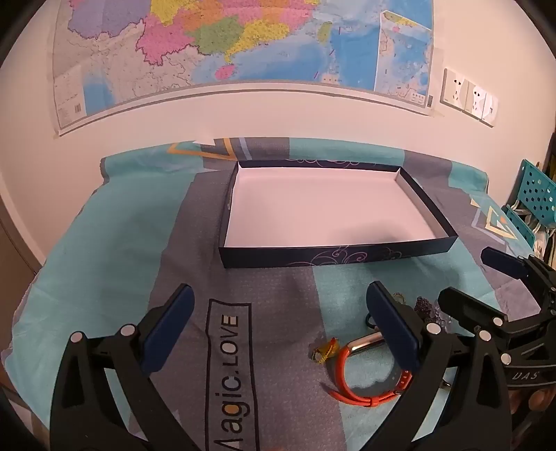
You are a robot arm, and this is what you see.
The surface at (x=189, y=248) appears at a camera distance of 228 mm.
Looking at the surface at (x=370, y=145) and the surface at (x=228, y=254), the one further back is the surface at (x=370, y=145).
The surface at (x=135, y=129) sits 344 mm from the camera.
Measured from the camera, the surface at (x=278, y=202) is 294 mm away.
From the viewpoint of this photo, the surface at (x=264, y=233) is 249 mm away.
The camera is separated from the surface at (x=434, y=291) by 188 mm.
